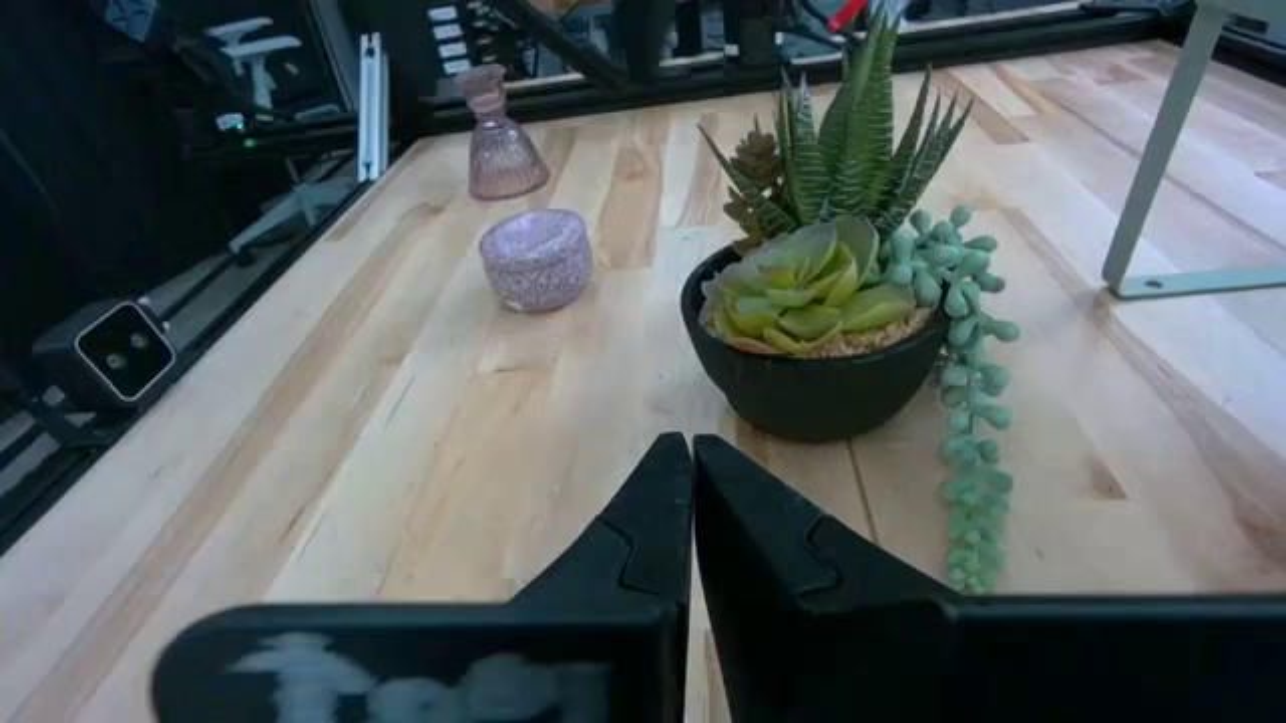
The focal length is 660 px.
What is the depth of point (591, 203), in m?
0.487
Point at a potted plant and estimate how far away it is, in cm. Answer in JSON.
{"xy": [832, 308], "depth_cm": 22.1}
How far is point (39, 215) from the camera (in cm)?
199.7
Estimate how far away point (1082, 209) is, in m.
0.375
